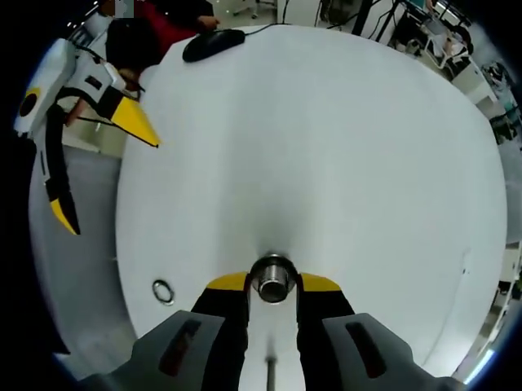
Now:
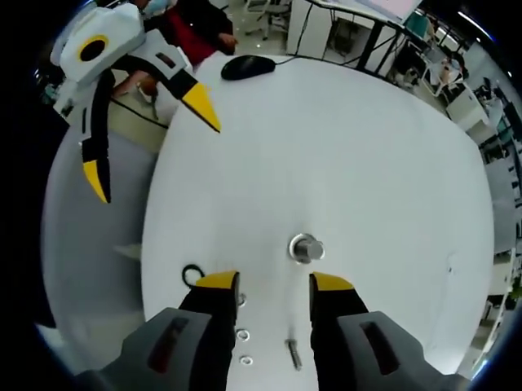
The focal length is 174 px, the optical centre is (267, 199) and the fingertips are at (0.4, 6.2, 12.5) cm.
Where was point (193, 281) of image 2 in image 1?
[165, 296]
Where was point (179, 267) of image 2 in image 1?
[150, 282]
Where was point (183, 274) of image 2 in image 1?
[153, 289]
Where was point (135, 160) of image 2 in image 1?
[101, 171]
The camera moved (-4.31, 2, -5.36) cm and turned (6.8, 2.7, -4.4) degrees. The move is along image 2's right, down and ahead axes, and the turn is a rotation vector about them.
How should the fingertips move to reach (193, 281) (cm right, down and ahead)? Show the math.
In image 1: (165, 296)
Lens distortion: too large to triangulate
Depth ≈ 19.2 cm
Right of the camera ≈ -9.5 cm
Down from the camera ≈ 10.6 cm
Offset = (right, down, depth) - fingertips = (-9.5, 10.6, 19.2) - (0.4, 6.2, 12.5) = (-9.9, 4.4, 6.7) cm
If I closed now, would that point be between the fingertips? no
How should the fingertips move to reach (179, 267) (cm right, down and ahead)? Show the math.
In image 1: (150, 282)
Lens distortion: too large to triangulate
Depth ≈ 19.5 cm
Right of the camera ≈ -11.5 cm
Down from the camera ≈ 9.0 cm
Offset = (right, down, depth) - fingertips = (-11.5, 9.0, 19.5) - (0.4, 6.2, 12.5) = (-11.9, 2.8, 7.0) cm
If I closed now, would that point be between the fingertips? no
